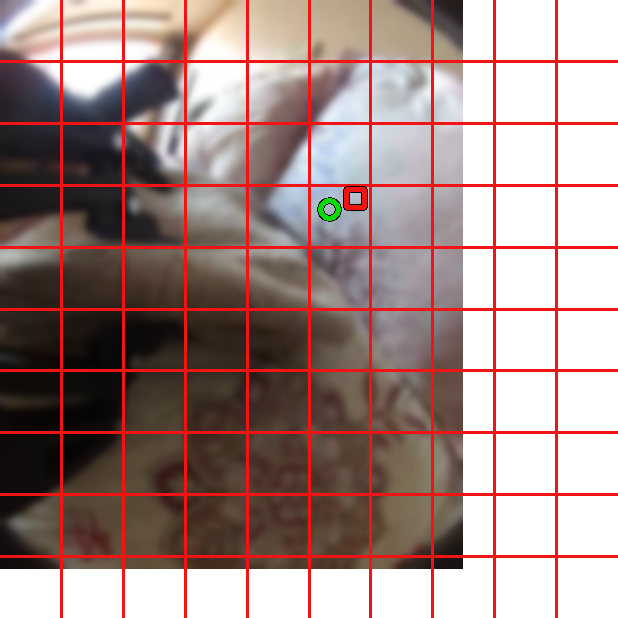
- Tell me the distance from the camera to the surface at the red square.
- 16.6cm.
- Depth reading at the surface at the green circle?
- 19.9cm.
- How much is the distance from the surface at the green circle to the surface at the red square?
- About 3.5cm apart.
